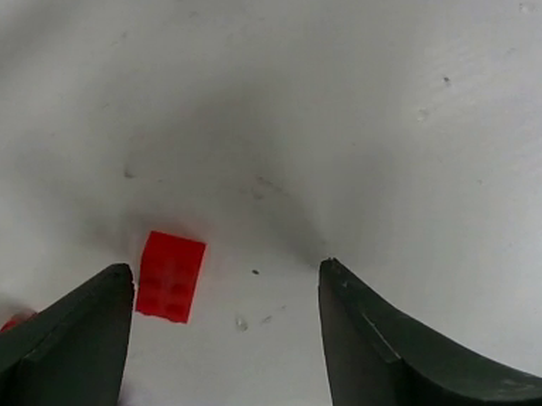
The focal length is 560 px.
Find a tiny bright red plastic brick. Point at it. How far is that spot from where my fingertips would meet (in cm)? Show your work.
Where the fingertips would meet: at (225, 273), depth ≈ 14.9 cm
Tiny bright red plastic brick: at (171, 259), depth ≈ 15.5 cm
Forward = object depth - fingertip depth = 15.5 - 14.9 = 0.6 cm
Right of the fingertips ≈ -1.5 cm
Down from the fingertips ≈ -0.3 cm
Distance = √(forward² + right² + down²) = √(0.6² + (-1.5)² + (-0.3)²) = 1.6 cm
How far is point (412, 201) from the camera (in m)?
0.139
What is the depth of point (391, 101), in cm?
12.4
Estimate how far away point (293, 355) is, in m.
0.179
